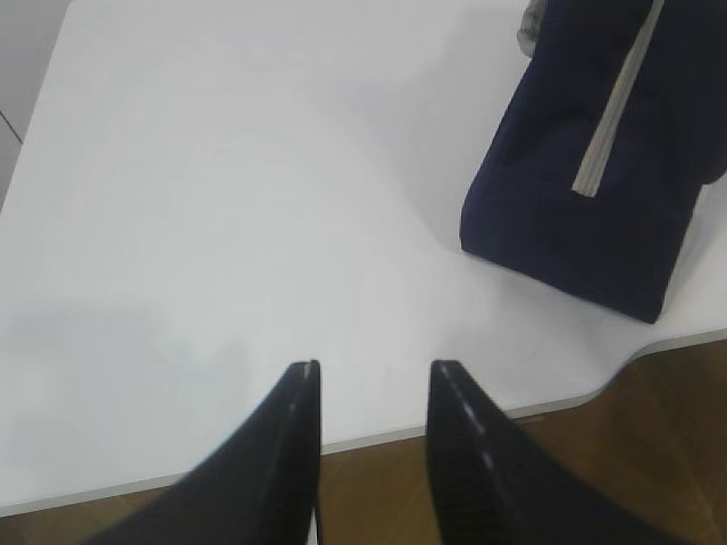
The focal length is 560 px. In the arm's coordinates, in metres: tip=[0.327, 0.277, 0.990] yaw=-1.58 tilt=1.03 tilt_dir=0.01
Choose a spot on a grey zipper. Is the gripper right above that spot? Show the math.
Grey zipper: at (588, 176)
Where the gripper would land: below the picture
Error right in the picture ≈ 0.115 m
Error up in the picture ≈ 0.173 m
Picture right, in the arm's axes = (cos(yaw), sin(yaw)) = (cos(-1.58), sin(-1.58)) = (-0.009, -1.000)
Picture up, in the arm's axes = (-sin(yaw), cos(yaw)) = (1.000, -0.009)
Move = error right * picture right + error up * picture up = 0.115 * (-0.009, -1.000) + 0.173 * (1.000, -0.009) = (0.172, -0.117) m
Goal = tip + move = (0.327, 0.277) + (0.172, -0.117) = (0.499, 0.160) m
Distance to move = sqrt(0.172^2 + (-0.117)^2) = 0.208 m
Lined up (within 0.02 m)? 0.208 >= 0.02, so no
